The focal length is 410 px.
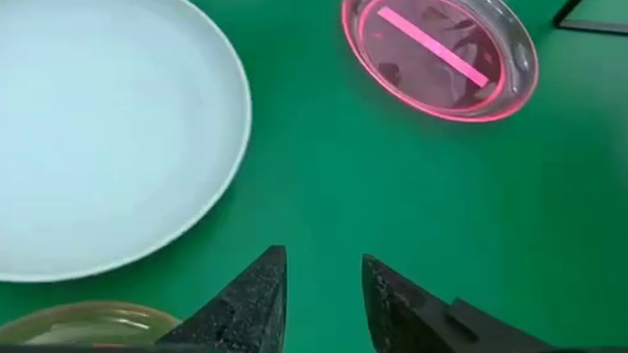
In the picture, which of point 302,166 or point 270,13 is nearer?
point 302,166

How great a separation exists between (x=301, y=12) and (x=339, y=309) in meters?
0.214

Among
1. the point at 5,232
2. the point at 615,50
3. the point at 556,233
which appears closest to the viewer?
the point at 5,232

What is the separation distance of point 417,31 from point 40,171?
0.914 feet

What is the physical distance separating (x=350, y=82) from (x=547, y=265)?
0.172 meters

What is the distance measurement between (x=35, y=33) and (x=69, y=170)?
9.4 centimetres

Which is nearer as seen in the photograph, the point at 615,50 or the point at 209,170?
the point at 209,170

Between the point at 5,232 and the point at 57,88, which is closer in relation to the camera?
the point at 5,232

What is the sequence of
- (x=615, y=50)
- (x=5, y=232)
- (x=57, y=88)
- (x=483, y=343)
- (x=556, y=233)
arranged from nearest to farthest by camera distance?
1. (x=483, y=343)
2. (x=5, y=232)
3. (x=57, y=88)
4. (x=556, y=233)
5. (x=615, y=50)

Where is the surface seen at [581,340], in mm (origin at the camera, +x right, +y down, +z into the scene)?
(155, 96, 250)

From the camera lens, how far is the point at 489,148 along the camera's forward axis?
0.299 meters

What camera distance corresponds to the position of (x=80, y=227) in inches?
7.81

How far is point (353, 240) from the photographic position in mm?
240

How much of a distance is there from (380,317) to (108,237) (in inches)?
6.28

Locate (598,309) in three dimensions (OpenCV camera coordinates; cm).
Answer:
(17.2, 8.1, 26.3)

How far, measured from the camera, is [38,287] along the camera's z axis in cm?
18.5

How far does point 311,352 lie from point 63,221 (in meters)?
0.142

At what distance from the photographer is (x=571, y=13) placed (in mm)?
393

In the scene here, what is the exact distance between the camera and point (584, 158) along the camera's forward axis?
318mm

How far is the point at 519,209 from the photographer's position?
281 millimetres

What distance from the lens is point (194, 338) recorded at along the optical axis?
59 millimetres

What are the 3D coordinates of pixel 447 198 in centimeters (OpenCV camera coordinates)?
(8.4, 1.4, 27.1)

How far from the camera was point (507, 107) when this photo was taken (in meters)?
0.311
